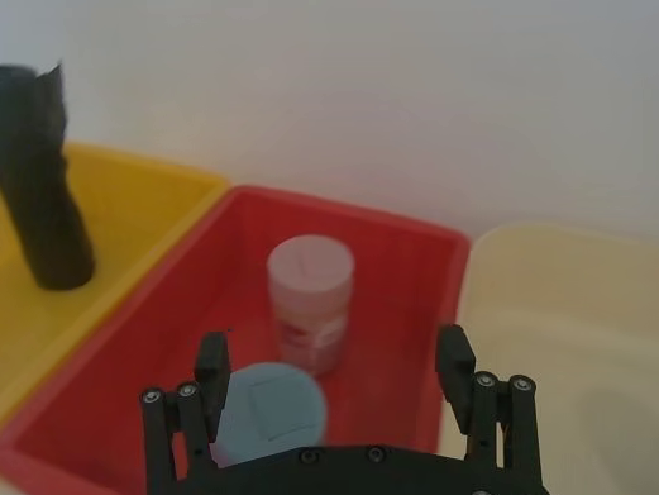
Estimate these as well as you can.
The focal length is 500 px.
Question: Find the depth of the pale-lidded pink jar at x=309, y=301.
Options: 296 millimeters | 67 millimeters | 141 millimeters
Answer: 296 millimeters

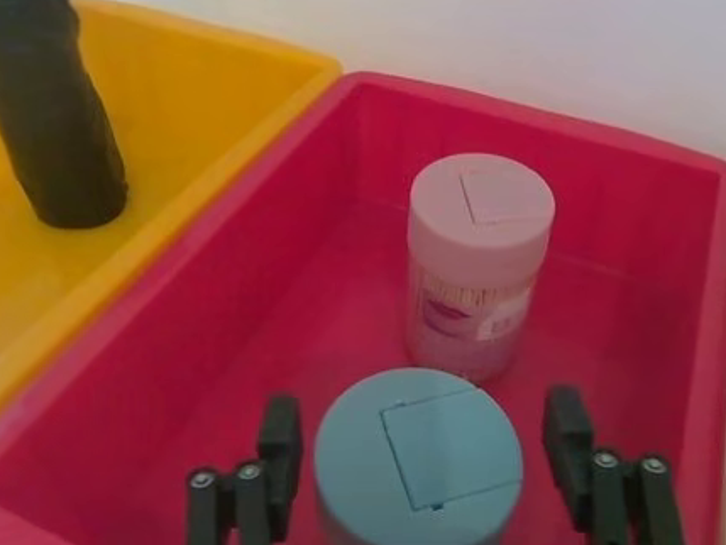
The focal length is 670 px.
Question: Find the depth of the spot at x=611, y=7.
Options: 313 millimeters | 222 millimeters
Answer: 313 millimeters

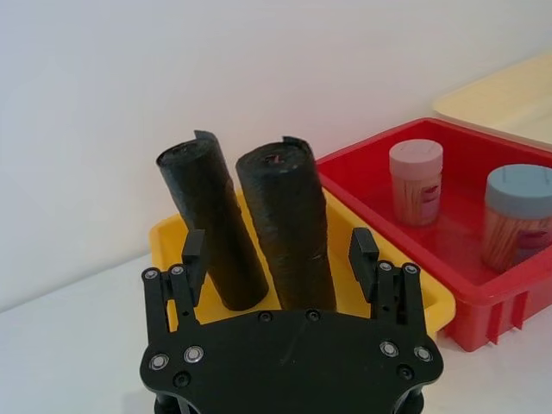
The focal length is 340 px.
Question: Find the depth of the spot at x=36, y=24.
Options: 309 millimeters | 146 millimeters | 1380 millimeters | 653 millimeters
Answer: 309 millimeters

